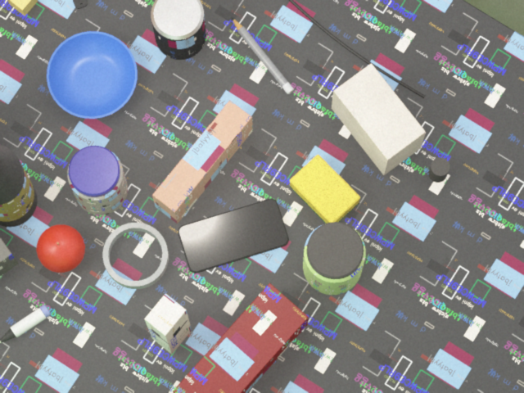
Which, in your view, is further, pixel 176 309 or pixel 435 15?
pixel 435 15

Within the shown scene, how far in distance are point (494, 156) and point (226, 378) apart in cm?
50.6

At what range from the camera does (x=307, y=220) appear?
9.315 feet

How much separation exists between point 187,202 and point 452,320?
406 millimetres

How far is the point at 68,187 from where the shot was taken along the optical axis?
112.23 inches

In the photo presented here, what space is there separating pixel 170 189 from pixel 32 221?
0.715 feet

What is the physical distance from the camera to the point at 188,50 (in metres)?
2.846

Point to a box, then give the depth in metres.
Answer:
[168, 323], 2.624 metres

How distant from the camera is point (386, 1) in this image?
290.7 centimetres

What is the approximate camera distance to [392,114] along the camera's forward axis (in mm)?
2771

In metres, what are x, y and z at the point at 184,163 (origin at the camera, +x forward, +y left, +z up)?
(2.774, 0.107, 0.046)

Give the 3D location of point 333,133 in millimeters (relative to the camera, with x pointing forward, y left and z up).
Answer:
(2866, -103, 90)

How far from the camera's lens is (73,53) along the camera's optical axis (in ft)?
9.449

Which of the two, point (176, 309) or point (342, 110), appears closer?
point (176, 309)

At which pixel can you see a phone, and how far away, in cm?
(233, 236), 282.7 cm

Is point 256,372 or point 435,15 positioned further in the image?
point 435,15

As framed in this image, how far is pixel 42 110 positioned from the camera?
287.5cm

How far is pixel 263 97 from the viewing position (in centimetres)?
287.7

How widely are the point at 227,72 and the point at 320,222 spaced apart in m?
0.258
